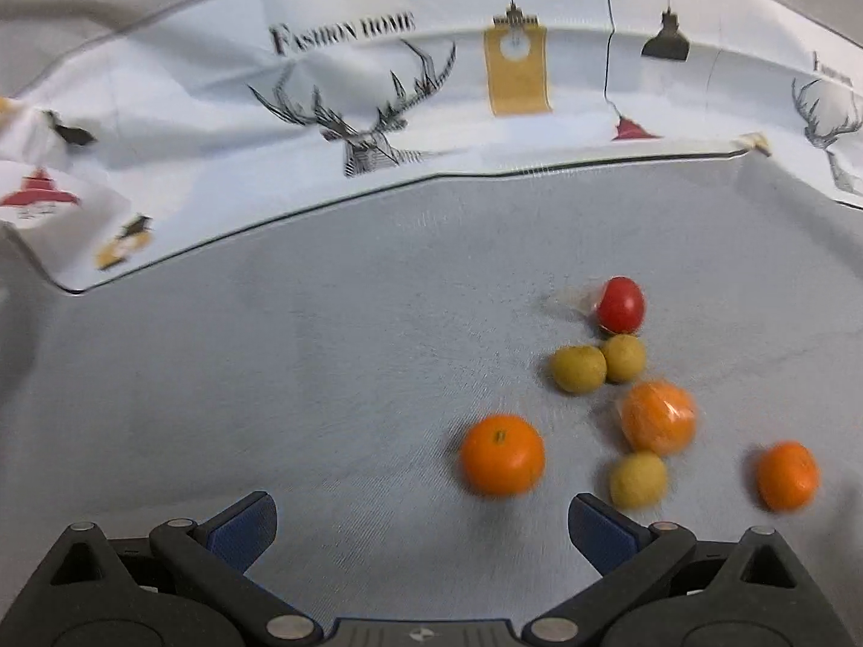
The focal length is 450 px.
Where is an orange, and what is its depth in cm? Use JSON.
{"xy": [503, 454], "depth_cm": 18.8}
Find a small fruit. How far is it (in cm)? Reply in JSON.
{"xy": [637, 479], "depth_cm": 18.2}
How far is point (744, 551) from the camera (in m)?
0.073
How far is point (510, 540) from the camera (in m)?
0.189
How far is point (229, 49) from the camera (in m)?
0.281
